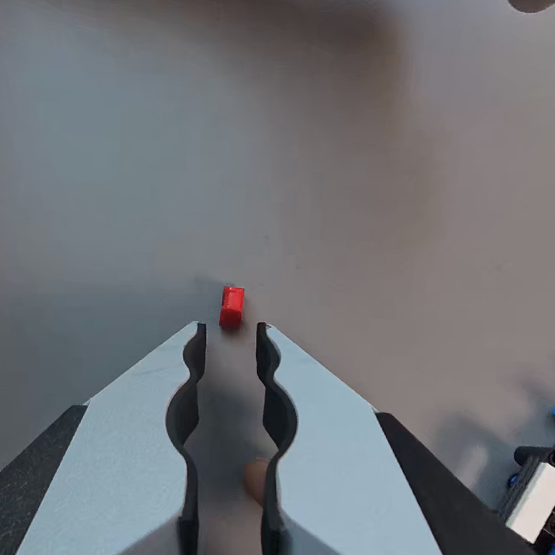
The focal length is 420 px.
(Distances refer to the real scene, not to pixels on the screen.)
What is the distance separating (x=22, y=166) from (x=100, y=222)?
0.04 meters

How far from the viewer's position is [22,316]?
151 millimetres

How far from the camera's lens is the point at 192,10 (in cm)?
20.5

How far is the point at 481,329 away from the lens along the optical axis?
0.17 meters

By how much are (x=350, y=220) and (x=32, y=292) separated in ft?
0.42

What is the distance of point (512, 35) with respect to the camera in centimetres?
22.1

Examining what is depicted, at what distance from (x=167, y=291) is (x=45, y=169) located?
70 millimetres

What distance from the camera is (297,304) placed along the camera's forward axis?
0.549 feet

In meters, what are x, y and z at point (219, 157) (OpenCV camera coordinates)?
(-0.025, -0.046, 0.184)

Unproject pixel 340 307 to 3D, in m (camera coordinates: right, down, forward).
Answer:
(0.024, 0.014, 0.169)

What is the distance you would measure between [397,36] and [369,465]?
19.4 cm

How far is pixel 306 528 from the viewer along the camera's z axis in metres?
0.06

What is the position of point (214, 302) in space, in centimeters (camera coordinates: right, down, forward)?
(-2.5, 1.1, 16.3)

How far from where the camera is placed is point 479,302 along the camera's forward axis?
17.7 cm

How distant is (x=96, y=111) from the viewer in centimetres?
18.4

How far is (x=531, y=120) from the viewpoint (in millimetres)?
208
